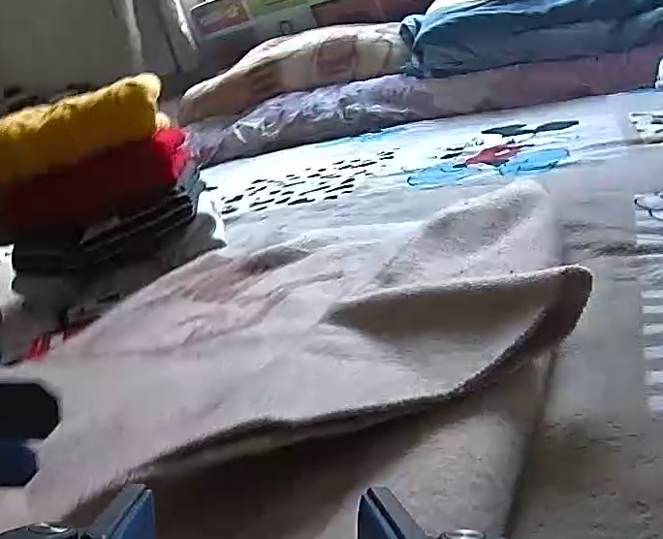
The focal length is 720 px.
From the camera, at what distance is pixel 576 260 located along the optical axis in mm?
428

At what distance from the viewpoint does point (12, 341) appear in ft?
1.94

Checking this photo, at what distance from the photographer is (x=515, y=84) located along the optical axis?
49.73 inches

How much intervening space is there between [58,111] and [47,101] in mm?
1617

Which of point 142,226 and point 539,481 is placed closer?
point 539,481

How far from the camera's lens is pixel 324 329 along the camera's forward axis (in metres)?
0.33

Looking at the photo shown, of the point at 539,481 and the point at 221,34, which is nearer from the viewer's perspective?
the point at 539,481

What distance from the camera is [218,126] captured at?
5.234 ft

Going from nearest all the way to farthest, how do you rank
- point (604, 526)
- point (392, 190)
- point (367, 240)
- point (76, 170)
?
point (604, 526) → point (367, 240) → point (76, 170) → point (392, 190)

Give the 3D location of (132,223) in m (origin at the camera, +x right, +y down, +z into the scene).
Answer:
(-0.188, -0.045, 0.669)

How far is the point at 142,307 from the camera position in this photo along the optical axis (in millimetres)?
506

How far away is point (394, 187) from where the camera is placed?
0.78 meters

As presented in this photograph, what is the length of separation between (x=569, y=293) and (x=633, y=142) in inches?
19.66

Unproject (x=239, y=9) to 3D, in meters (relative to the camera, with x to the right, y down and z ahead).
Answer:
(-0.236, -0.713, 1.872)

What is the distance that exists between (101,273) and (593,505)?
0.57 meters

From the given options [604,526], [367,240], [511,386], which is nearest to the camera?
[604,526]

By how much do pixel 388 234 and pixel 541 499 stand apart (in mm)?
349

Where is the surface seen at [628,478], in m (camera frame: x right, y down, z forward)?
(0.101, 0.067, 0.219)

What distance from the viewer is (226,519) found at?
0.719ft

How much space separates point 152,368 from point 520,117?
88.8 centimetres

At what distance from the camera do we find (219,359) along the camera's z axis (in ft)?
1.29

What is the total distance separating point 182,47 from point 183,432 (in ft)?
5.81
